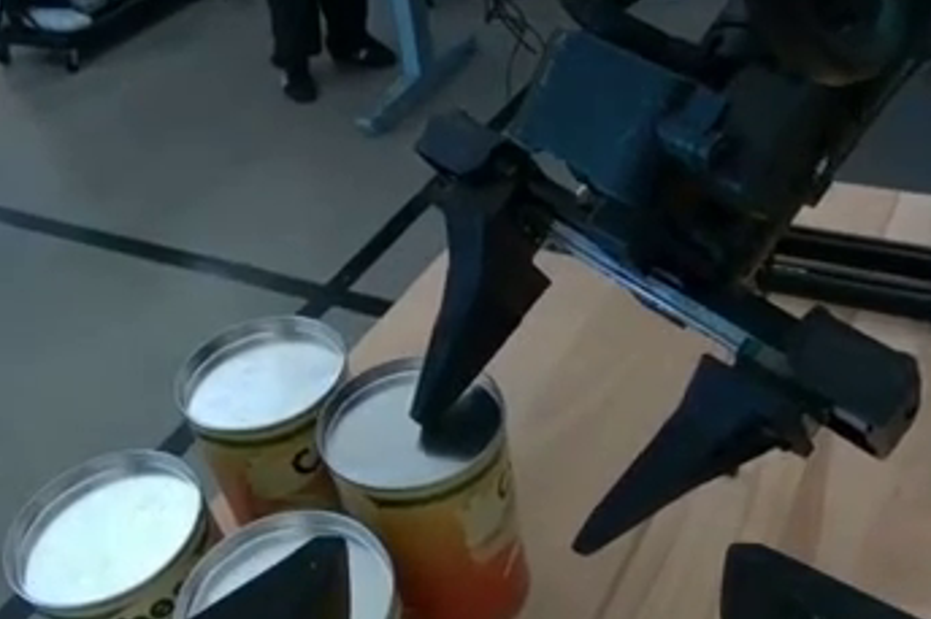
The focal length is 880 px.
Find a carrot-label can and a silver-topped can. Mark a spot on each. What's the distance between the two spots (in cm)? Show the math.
Carrot-label can: at (255, 385), depth ≈ 33.7 cm
Silver-topped can: at (109, 536), depth ≈ 29.2 cm
Offset in the image plane ≈ 6.5 cm
Depth offset = 33.7 - 29.2 = 4.5 cm
Distance = √(offset in the image plane² + depth offset²) = √(6.5² + 4.5²) = 7.9 cm
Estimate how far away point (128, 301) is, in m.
2.348
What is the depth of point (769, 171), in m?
0.241
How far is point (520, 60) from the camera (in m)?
3.100
